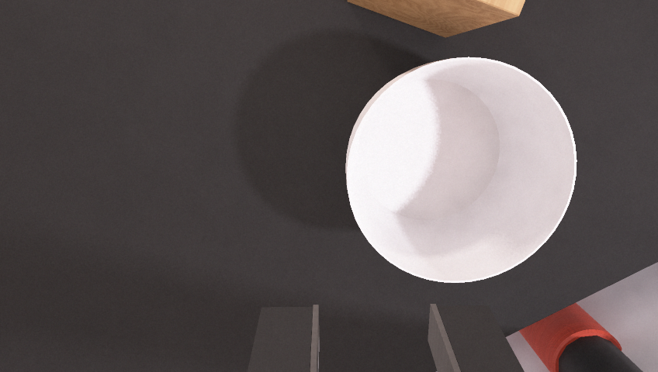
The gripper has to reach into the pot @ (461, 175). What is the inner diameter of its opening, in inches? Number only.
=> 7.9
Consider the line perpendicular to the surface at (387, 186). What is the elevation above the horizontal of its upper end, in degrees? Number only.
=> 90
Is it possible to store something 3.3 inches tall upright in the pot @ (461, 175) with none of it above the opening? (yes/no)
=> Yes.
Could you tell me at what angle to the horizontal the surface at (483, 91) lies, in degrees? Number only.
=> 75
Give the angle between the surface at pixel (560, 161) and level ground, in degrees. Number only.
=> 88
